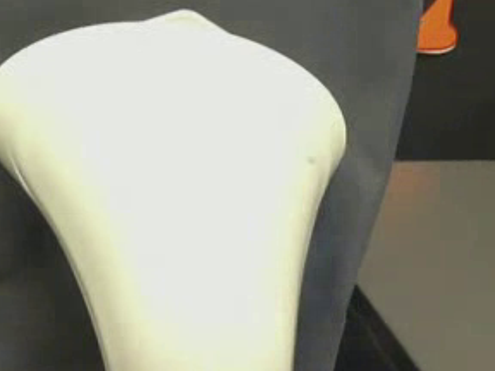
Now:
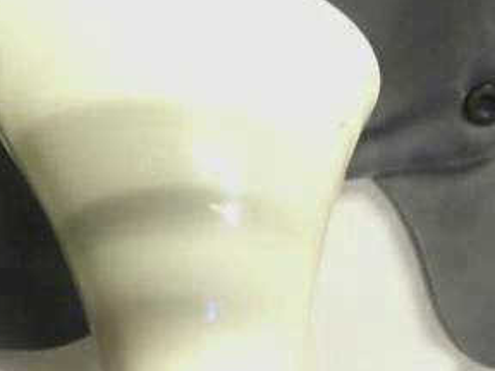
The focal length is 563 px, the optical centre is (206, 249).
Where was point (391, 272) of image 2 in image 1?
out of view
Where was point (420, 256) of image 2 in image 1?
out of view
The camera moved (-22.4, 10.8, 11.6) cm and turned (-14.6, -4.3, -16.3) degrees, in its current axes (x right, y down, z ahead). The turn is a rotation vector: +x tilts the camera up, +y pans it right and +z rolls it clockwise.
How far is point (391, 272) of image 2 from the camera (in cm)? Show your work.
In image 1: out of view, so can't triangulate
Estimated depth ≈ 21.1 cm
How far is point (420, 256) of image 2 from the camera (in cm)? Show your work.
In image 1: out of view, so can't triangulate
Estimated depth ≈ 20.7 cm
